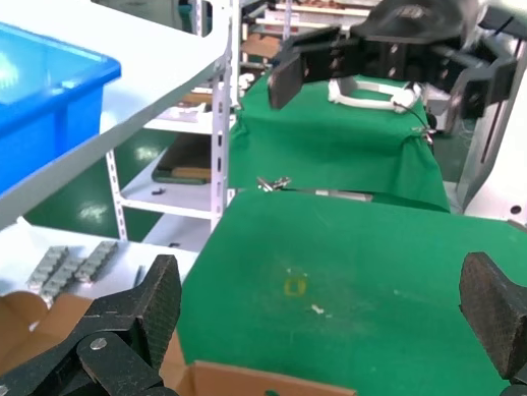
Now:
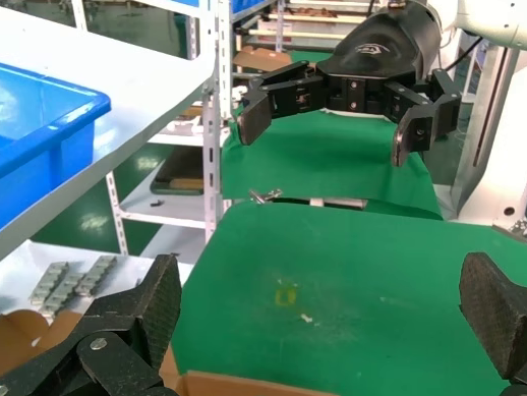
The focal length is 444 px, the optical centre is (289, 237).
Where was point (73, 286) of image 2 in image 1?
[73, 271]
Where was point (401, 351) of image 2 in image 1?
[416, 346]
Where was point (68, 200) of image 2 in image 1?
[72, 172]
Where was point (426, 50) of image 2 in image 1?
[469, 17]
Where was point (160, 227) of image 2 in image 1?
[161, 216]
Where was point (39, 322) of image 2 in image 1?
[37, 305]
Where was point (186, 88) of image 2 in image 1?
[198, 64]
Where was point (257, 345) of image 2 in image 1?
[266, 336]
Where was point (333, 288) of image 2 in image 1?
[344, 279]
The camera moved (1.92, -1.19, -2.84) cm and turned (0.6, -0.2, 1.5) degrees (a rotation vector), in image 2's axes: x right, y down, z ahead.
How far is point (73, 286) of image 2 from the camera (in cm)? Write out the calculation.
Match in image 1: (73, 271)
Lens distortion: small
Corrected for the turn = (73, 271) rotated by (-0.6, 0.2, -1.5) degrees = (76, 281)
Disparity in y = 281 − 286 = -5 px, too small to triangulate
Estimated depth ≈ 83.3 cm
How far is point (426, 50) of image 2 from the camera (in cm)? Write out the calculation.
Match in image 1: (469, 17)
Lens distortion: small
Corrected for the turn = (469, 17) rotated by (-0.6, 0.2, -1.5) degrees = (464, 18)
Disparity in x = 464 − 426 = 38 px
Pixels from centre = 464 − 289 = 175 px
Depth = (focal length × move right − pixels from centre × move ahead) / disparity = (444 × 1.92 − 175 × (-2.84)) / 38 = (852.48 − (-497)) / 38 = 1349.48 / 38 = 35.5 cm
